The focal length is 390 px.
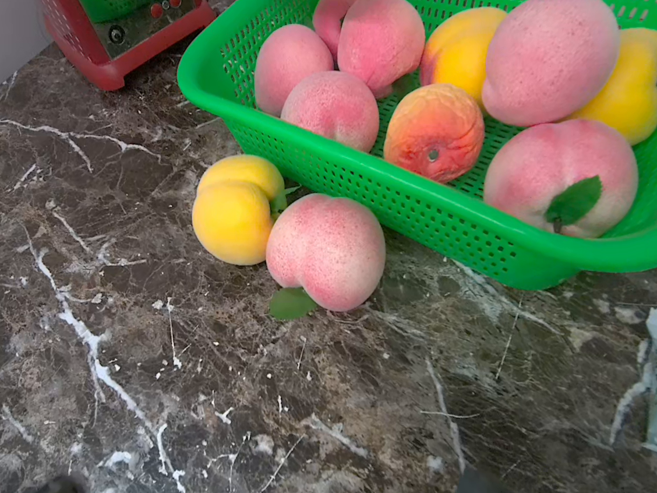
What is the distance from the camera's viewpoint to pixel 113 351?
30.2 cm

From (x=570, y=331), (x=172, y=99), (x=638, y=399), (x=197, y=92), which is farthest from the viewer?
(x=172, y=99)

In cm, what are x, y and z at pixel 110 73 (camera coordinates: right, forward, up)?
(-27.1, 46.2, 20.0)

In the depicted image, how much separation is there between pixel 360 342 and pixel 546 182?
0.154 metres

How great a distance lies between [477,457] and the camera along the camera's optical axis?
0.250 m

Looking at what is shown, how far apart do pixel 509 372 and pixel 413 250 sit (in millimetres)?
106

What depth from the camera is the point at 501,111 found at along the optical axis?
0.293 metres

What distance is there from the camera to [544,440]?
0.254 meters

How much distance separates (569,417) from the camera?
0.260 metres

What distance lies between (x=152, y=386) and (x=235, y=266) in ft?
0.374

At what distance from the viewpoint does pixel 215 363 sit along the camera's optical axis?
0.954ft

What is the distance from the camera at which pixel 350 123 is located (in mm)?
322

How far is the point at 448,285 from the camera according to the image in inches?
12.36

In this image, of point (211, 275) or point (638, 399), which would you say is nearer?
point (638, 399)

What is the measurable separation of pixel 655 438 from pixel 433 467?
0.118 metres

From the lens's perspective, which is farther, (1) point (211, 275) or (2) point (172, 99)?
(2) point (172, 99)

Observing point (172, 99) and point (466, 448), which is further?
point (172, 99)

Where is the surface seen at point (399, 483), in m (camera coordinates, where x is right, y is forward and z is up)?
(0.042, 0.244, -0.137)

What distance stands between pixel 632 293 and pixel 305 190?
254 mm

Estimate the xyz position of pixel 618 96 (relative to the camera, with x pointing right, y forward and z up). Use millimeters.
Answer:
(197, 310, 95)

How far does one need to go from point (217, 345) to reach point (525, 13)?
299 millimetres

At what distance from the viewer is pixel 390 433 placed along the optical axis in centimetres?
25.9

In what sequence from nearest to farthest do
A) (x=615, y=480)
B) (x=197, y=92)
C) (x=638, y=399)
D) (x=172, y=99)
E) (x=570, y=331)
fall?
(x=615, y=480), (x=638, y=399), (x=570, y=331), (x=197, y=92), (x=172, y=99)
